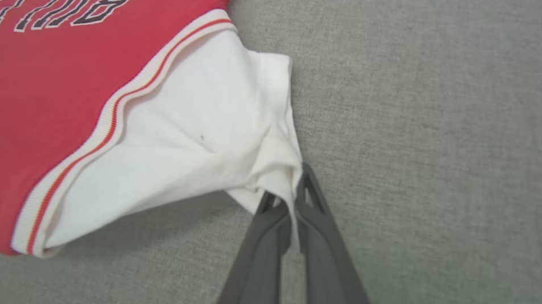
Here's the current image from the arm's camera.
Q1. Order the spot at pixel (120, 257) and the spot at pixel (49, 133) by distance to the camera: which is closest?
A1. spot at pixel (120, 257)

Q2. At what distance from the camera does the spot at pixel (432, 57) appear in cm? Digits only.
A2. 15.7

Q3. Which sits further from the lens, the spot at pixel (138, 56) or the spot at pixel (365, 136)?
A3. spot at pixel (138, 56)

